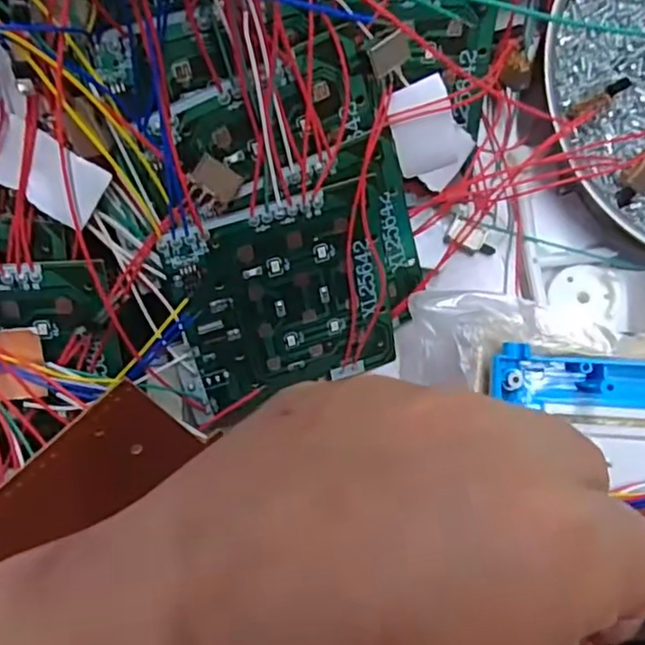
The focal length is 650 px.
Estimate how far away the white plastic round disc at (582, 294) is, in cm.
22.4
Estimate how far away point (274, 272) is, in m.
0.204
